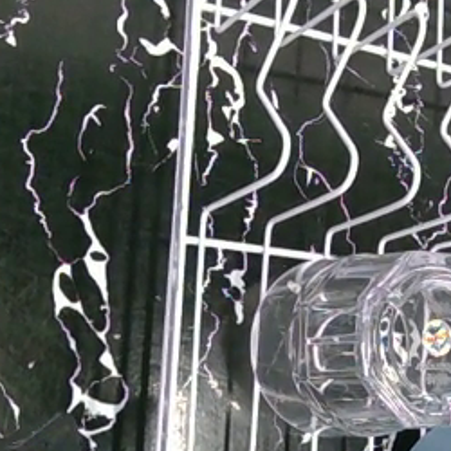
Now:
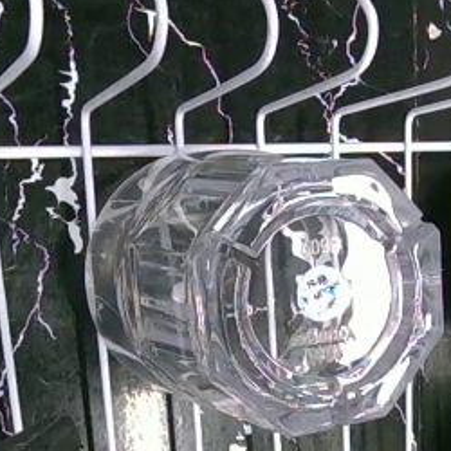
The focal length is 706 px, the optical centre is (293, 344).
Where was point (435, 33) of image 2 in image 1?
out of view
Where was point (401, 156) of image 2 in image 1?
out of view
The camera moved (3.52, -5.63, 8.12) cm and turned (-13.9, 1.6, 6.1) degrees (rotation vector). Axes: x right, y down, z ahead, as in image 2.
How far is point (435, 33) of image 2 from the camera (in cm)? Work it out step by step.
Same point in image 1: out of view, so can't triangulate
Estimated depth ~ 29.2 cm
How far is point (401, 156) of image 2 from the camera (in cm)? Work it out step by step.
Same point in image 1: out of view, so can't triangulate
Estimated depth ~ 29.2 cm
